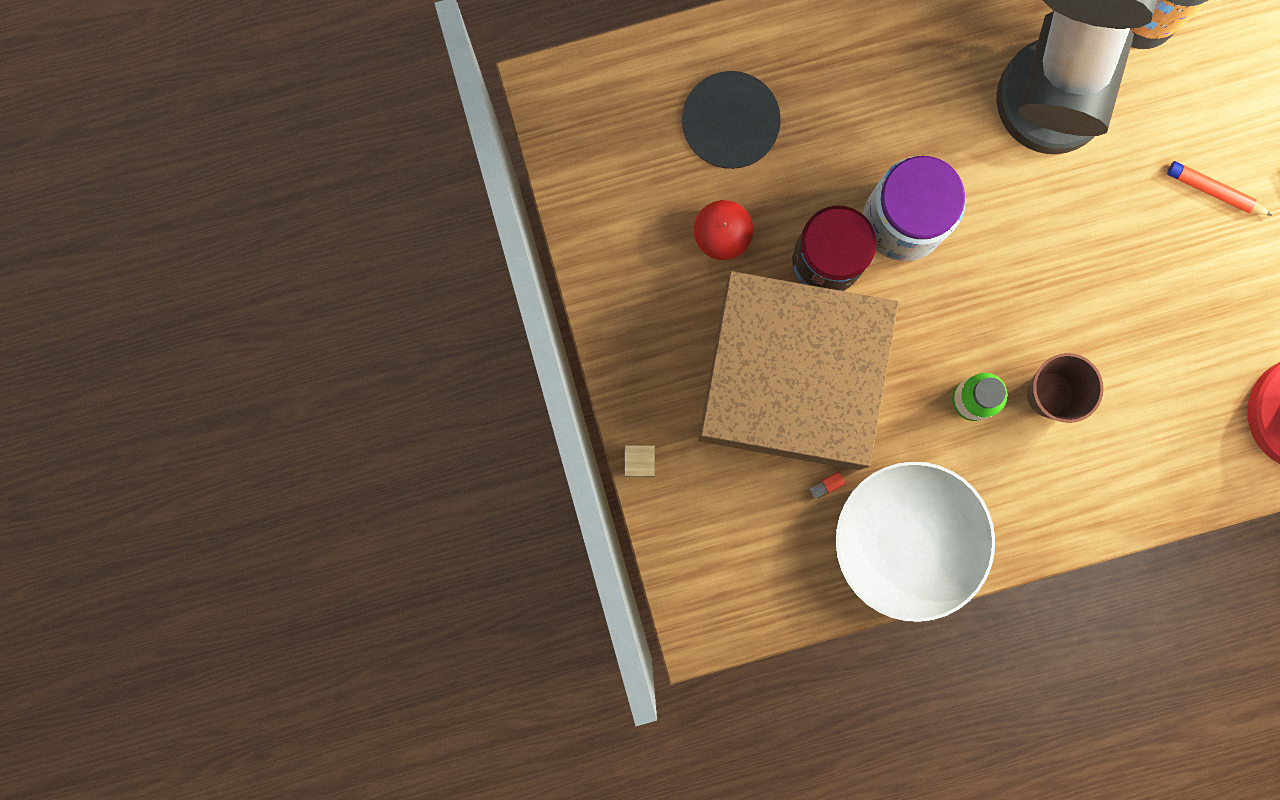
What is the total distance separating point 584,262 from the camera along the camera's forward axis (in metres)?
1.842

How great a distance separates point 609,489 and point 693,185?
0.692 m

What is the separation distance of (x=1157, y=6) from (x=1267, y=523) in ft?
3.156

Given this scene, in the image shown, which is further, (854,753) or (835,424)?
(854,753)

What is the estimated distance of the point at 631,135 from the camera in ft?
6.078

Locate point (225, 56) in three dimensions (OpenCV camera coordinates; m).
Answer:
(-0.581, -0.482, 2.487)

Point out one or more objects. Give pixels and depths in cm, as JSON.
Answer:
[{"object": "coaster", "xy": [731, 119], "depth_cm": 185.0}, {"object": "can", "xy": [834, 248], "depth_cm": 173.2}]

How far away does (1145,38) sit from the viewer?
1.823 metres

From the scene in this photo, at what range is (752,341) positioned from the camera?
1.737 meters

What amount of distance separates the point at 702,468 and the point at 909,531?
22.1 cm

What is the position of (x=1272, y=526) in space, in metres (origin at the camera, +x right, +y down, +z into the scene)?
(0.868, 0.174, 2.435)

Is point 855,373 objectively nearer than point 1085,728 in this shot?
Yes

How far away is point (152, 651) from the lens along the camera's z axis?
2.422m

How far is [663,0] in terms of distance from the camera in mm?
2493

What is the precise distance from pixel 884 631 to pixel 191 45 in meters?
1.263

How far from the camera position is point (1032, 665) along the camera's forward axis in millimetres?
2420

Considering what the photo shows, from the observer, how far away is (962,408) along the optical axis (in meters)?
1.790

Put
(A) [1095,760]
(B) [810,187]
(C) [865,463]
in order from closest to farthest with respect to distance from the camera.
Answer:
1. (C) [865,463]
2. (B) [810,187]
3. (A) [1095,760]
